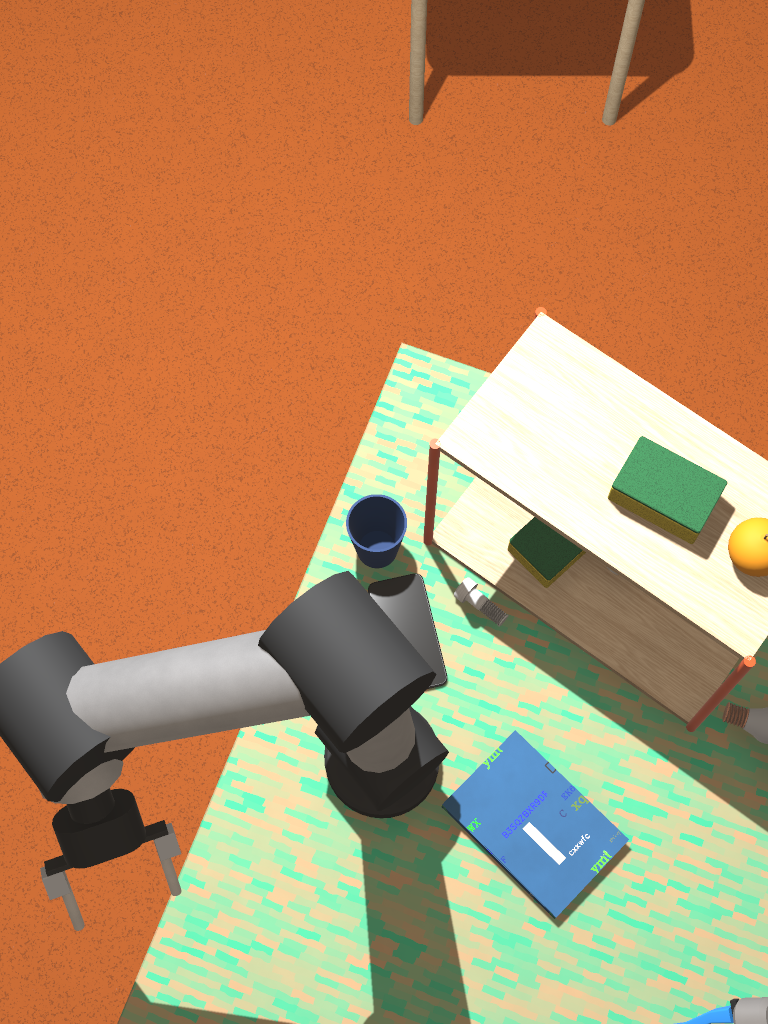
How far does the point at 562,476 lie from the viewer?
165.0cm

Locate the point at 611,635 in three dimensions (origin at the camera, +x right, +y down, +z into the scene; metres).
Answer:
(0.283, 0.154, 1.916)

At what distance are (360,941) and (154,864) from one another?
819 mm

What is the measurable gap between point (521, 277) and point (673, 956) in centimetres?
147.1

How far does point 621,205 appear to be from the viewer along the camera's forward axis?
2959 mm

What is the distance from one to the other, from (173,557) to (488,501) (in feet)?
2.965

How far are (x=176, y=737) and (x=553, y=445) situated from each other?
548 mm

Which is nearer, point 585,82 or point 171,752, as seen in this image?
point 171,752

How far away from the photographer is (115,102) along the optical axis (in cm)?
304.1

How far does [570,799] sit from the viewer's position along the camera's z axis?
1839 millimetres

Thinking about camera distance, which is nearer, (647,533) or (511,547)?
(647,533)

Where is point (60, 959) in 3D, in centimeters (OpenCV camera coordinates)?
(-52.3, 72.4, 248.8)

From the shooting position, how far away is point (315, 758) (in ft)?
6.156

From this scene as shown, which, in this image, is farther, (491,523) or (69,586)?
(69,586)

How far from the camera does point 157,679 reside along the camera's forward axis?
4.398 ft

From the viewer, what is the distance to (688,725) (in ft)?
6.147

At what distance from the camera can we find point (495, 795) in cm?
184.1
